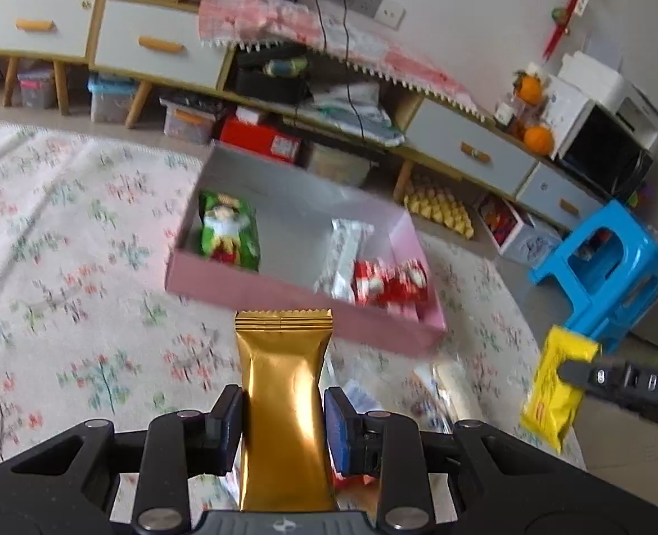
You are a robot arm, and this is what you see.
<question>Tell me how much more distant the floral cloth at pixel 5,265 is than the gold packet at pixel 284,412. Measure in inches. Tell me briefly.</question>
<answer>Estimated 5.2 inches.</answer>
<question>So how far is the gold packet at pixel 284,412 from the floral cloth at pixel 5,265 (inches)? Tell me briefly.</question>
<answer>Best guess: 11.0 inches.</answer>
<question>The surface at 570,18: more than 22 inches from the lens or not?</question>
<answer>Yes</answer>
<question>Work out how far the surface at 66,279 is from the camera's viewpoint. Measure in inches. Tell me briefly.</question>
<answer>The camera is 11.0 inches from the surface at 66,279.</answer>
